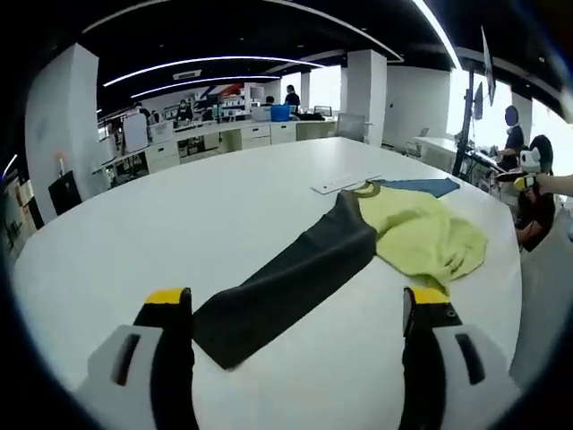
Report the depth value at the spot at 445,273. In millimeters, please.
Close to 208 mm.
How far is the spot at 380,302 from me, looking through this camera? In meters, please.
The camera is 0.209 m from the spot at 380,302.
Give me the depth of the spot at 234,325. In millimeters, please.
The depth is 183 mm.
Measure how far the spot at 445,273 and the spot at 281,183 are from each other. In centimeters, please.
About 45.5 cm.
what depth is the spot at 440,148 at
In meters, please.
It's 1.639 m away.
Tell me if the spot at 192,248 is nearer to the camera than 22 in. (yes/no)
Yes.
